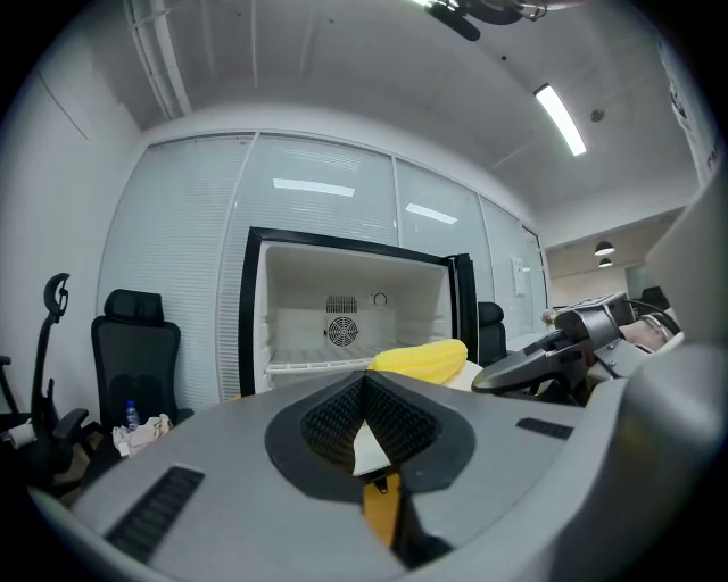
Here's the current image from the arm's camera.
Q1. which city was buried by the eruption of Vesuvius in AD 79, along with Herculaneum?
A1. Pompeii was buried by that eruption.

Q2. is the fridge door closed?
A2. No, it's open and the inside is visible.

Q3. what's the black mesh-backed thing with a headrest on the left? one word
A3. Chair

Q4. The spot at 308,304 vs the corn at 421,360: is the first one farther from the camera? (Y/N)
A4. Y

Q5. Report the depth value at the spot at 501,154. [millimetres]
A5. 1664 millimeters

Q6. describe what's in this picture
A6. A fisheye view over a grey gripper shows an open, empty-looking mini fridge with a yellow item in front of it, in an office with black mesh chairs and glass partitions.

